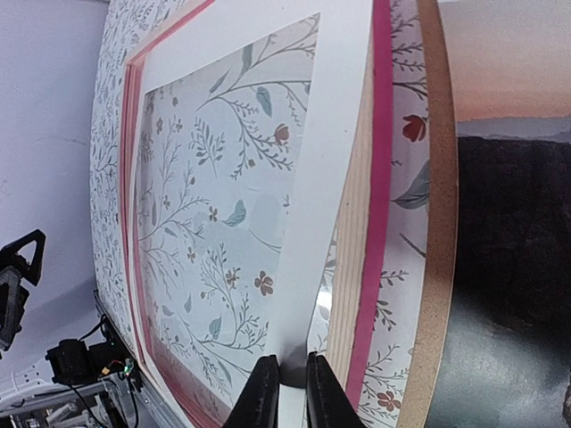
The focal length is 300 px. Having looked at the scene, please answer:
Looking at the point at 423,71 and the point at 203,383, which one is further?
the point at 203,383

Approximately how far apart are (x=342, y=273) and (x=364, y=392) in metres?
0.077

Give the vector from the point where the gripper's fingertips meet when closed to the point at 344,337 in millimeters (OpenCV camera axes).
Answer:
(24, 4, 34)

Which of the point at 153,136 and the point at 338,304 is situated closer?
the point at 338,304

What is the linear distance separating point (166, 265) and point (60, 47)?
1.955ft

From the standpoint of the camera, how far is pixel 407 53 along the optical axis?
11.4cm

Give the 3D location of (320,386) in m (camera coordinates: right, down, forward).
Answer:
(0.009, 0.045, 0.070)

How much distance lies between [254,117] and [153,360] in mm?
368

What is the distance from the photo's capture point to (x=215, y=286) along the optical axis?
23.1 cm

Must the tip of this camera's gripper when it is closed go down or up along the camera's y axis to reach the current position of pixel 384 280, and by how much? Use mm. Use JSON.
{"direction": "up", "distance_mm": 21}

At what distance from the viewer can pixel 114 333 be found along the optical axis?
20.61 inches

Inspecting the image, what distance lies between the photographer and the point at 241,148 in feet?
0.639

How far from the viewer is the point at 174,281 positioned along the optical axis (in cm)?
28.5

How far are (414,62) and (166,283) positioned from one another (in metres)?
0.296

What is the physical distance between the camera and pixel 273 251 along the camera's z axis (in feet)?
0.595

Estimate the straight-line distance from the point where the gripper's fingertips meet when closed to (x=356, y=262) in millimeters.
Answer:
50

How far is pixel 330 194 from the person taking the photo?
0.390 feet

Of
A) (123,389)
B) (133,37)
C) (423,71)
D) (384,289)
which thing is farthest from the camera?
(123,389)

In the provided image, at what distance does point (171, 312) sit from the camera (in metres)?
0.300

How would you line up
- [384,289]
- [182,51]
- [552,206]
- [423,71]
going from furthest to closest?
[182,51] > [384,289] > [423,71] > [552,206]

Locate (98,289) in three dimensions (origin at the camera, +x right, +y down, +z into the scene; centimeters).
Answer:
(-44.2, 18.0, 60.4)

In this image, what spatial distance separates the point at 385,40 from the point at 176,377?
15.61 inches

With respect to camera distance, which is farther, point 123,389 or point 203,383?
point 123,389

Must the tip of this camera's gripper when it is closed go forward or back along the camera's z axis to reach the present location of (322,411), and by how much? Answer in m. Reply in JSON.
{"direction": "back", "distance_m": 0.034}

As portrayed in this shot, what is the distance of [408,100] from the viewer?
0.386 feet

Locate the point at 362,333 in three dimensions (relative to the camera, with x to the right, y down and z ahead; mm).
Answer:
(37, 59, 138)

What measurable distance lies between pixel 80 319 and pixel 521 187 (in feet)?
2.830
